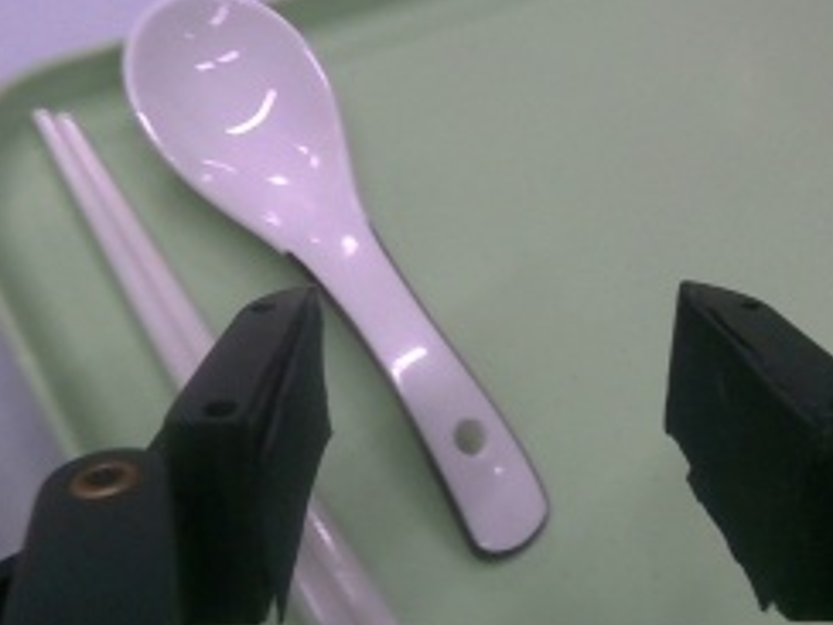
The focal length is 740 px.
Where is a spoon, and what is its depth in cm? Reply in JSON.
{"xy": [227, 90], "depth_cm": 16.4}
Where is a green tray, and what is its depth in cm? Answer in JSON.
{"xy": [786, 93], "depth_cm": 22.0}
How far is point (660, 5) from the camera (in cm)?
23.2
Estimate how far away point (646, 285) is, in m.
0.17
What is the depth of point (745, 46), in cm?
23.0
